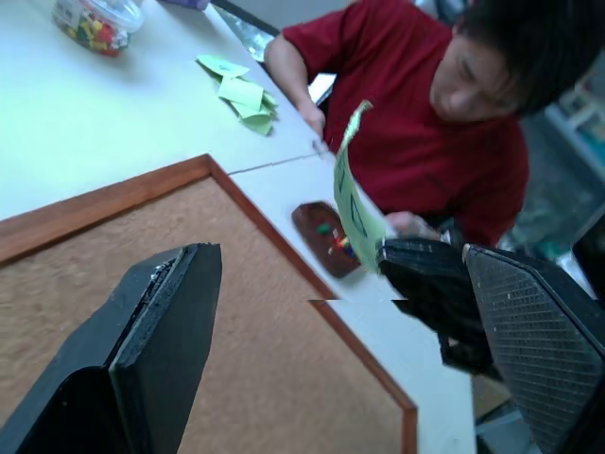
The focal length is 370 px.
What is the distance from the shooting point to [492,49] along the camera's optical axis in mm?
503

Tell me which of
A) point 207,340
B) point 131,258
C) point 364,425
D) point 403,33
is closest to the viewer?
point 207,340

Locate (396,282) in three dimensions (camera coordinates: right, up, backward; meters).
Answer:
(0.041, -0.023, -0.163)

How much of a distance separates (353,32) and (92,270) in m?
0.742

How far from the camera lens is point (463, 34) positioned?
1.793 feet

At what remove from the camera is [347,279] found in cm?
38.1

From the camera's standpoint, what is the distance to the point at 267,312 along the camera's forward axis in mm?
259

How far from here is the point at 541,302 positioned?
72mm

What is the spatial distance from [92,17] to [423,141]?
0.617 meters

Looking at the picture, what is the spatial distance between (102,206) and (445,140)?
0.694 metres

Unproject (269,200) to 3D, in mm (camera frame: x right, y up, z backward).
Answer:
(-31, 27, -361)

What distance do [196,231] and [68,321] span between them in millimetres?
106

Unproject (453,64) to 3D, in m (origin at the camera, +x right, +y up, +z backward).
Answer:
(0.247, 0.269, -0.605)

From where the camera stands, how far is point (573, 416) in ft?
0.206

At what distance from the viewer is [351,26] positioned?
0.757 m

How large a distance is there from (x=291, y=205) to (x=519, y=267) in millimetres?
324

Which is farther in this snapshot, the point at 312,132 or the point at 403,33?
the point at 403,33

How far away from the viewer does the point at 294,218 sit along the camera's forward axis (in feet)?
1.231

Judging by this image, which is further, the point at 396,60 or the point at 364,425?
the point at 396,60

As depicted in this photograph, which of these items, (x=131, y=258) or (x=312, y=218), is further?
(x=312, y=218)

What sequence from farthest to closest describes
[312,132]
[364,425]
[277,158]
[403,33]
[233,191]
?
[403,33] → [312,132] → [277,158] → [233,191] → [364,425]

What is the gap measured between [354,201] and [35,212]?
15.1 centimetres

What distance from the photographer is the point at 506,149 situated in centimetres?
75.6
